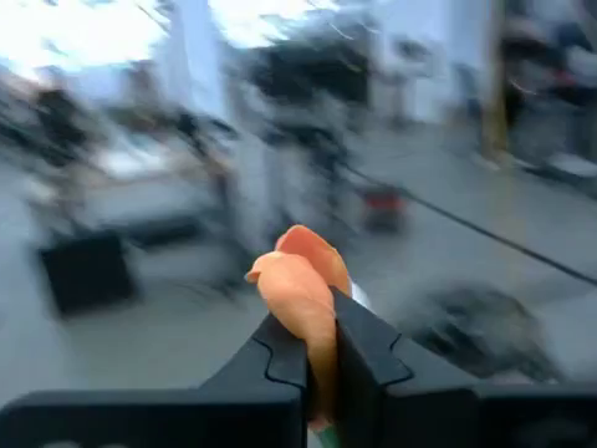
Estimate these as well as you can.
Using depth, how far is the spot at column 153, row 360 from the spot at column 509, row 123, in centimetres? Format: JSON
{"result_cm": 436.9}

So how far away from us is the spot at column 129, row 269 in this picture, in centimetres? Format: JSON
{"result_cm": 248.2}

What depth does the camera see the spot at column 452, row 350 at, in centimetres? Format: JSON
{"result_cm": 154.9}

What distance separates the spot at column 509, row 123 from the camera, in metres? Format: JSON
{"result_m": 4.579}

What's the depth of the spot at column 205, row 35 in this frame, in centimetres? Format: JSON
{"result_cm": 380.5}

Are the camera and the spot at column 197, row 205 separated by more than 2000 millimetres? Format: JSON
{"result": true}

